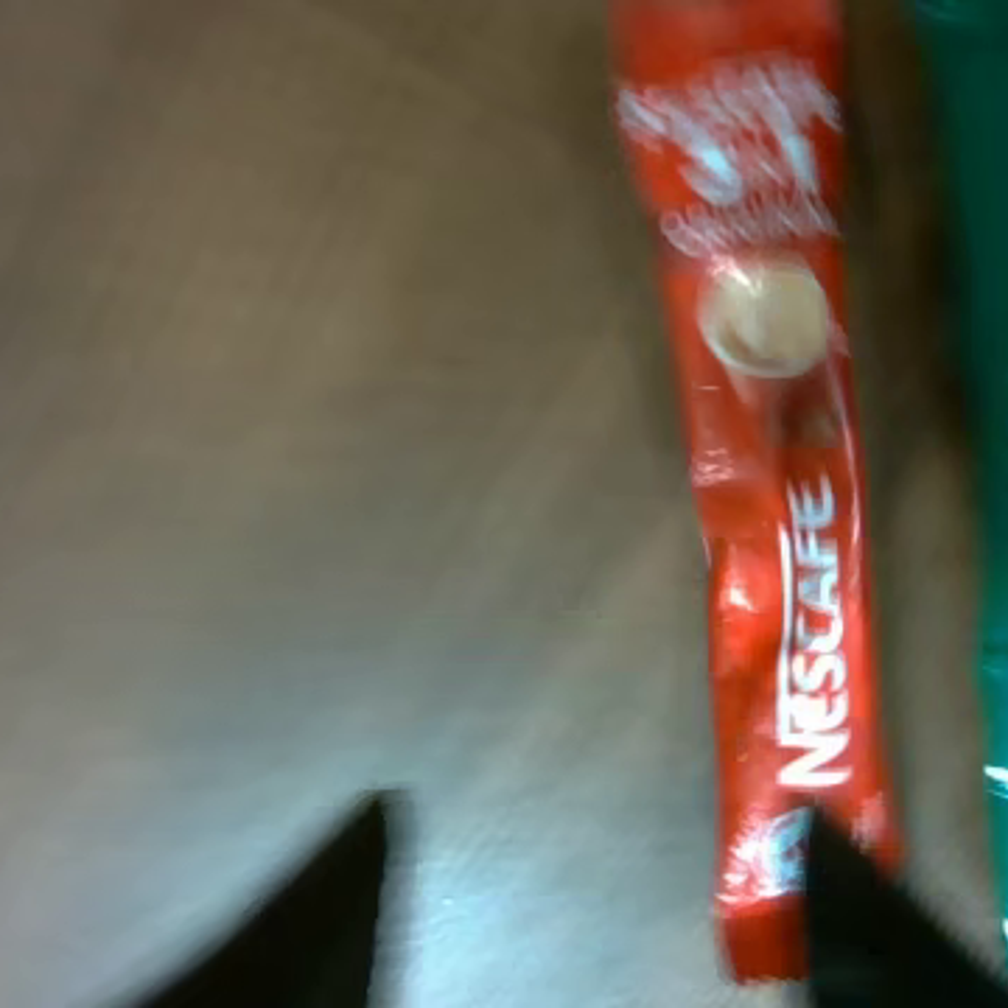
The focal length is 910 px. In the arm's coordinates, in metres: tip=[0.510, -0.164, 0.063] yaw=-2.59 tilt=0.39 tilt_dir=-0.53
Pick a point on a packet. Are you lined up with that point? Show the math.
Packet: at (729, 65)
Going straight down, the gripper lands at: (670, 662)
Gap right in the picture ≈ 0.009 m
Gap up in the picture ≈ 0.095 m
Picture right, in the arm's axes = (cos(yaw), sin(yaw)) = (cos(-2.59), sin(-2.59)) = (-0.852, -0.524)
Picture up, in the arm's axes = (-sin(yaw), cos(yaw)) = (0.524, -0.852)
Move = gap right × picture right + gap up × picture up = 0.009 × (-0.852, -0.524) + 0.095 × (0.524, -0.852) = (0.042, -0.086) m
New position = tip + move = (0.510, -0.164) + (0.042, -0.086) = (0.552, -0.250) m
Distance to move = √(0.042² + (-0.086)²) = 0.096 m
Lined up (within 0.02 m)? 0.096 ≥ 0.02, so no
